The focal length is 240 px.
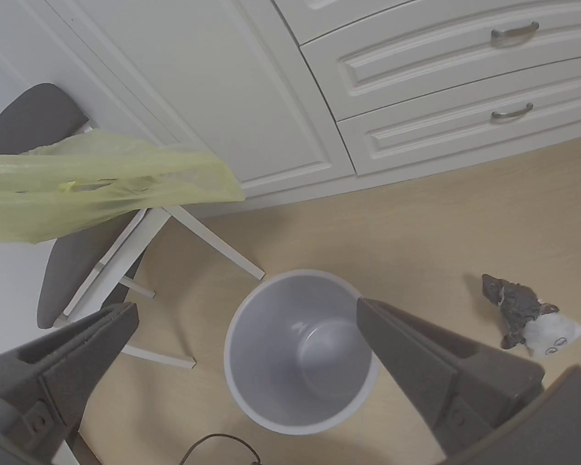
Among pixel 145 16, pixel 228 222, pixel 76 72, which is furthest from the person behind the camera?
pixel 228 222

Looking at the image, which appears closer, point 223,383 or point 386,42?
point 386,42

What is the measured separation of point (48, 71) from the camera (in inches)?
13.05

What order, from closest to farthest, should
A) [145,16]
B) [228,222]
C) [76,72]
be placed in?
[145,16] < [76,72] < [228,222]

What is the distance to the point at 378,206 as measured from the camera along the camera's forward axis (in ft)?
2.122

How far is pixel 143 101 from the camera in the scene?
451mm

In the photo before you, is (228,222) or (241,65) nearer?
(241,65)

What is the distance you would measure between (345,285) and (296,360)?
29.1 cm

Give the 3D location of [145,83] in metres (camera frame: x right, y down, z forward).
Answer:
(-0.323, -0.334, 0.406)

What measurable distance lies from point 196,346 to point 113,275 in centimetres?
38.8

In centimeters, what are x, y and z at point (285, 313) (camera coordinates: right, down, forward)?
(-0.7, 15.5, 45.7)

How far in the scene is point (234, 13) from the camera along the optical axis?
0.937 feet

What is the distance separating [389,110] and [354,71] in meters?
0.116

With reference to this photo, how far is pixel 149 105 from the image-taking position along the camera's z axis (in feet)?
1.508

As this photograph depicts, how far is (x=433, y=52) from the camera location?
319 mm

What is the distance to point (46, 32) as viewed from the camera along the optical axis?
9.38 inches

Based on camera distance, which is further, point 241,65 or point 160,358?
point 160,358

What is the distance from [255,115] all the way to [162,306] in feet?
2.454

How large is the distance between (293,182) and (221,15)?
1.534 feet

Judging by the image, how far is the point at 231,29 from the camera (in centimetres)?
31.1

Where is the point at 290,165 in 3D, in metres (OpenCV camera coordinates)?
(0.004, -0.177, 0.621)

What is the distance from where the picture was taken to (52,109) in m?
0.378

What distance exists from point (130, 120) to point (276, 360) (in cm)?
69.0
